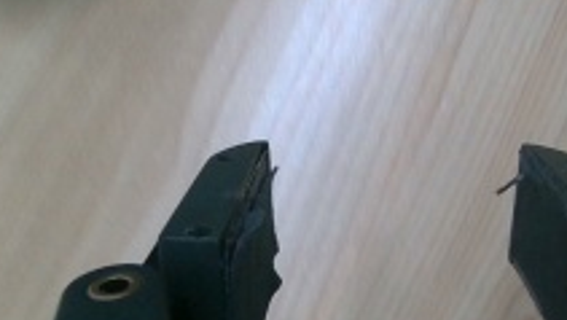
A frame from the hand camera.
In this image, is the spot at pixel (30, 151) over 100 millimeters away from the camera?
yes
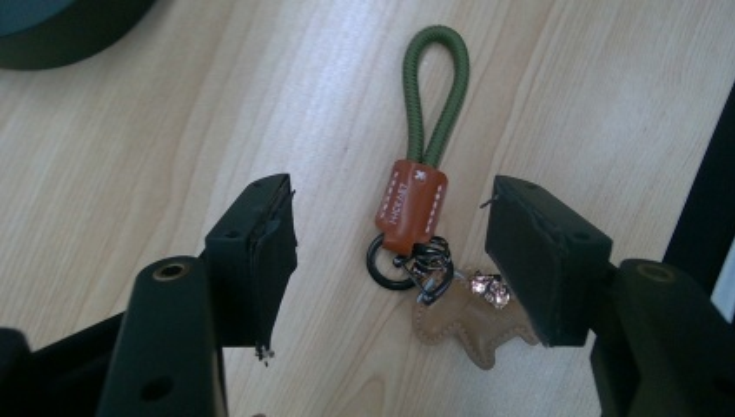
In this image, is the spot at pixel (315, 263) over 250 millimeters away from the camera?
no
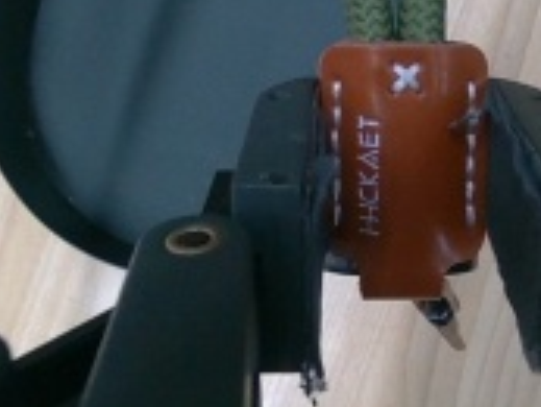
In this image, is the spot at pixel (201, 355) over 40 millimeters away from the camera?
yes
